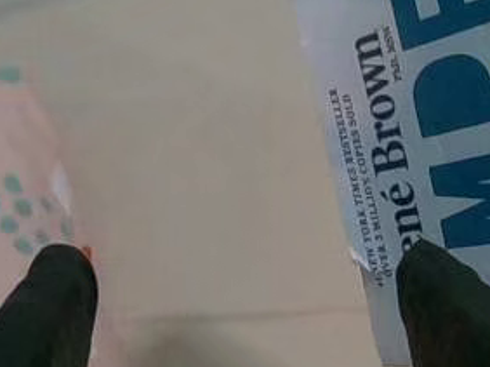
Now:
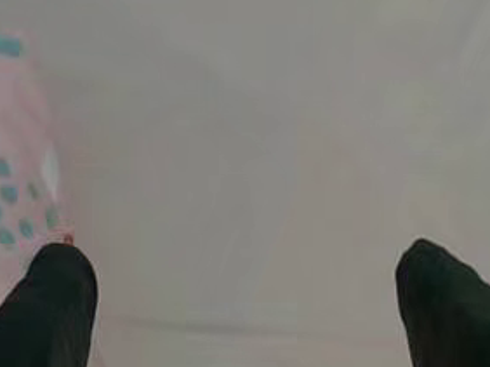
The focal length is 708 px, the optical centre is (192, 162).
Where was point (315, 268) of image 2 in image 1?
[329, 249]
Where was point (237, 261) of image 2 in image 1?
[252, 252]
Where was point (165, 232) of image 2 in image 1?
[180, 234]
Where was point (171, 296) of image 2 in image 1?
[191, 293]
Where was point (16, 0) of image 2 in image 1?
[13, 39]
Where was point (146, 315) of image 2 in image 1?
[170, 314]
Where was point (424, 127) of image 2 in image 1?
hidden
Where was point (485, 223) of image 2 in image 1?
out of view
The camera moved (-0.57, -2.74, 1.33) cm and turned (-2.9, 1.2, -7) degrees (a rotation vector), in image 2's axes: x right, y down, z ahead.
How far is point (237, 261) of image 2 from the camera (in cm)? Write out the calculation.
In image 1: (252, 252)
Lens distortion: small
Without the rotation = (252, 252) rotated by (2.9, -1.2, 7) degrees = (228, 221)
Disparity in y = 221 - 261 = -40 px
Pixels from centre = 221 - 162 = 59 px
Depth = (focal length · move down - pixels from centre · move ahead) / disparity = (708 · (-2.74) - 59 · 1.33) / (-40) = (-1939.92 - 78.47) / (-40) = -2018.39 / (-40) = 50.5 cm
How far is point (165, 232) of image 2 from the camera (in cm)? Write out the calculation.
In image 1: (180, 234)
Lens distortion: small
Without the rotation = (180, 234) rotated by (2.9, -1.2, 7) degrees = (159, 195)
Disparity in y = 195 - 232 = -37 px
Pixels from centre = 195 - 162 = 33 px
Depth = (focal length · move down - pixels from centre · move ahead) / disparity = (708 · (-2.74) - 33 · 1.33) / (-37) = (-1939.92 - 43.89) / (-37) = -1983.81 / (-37) = 53.6 cm
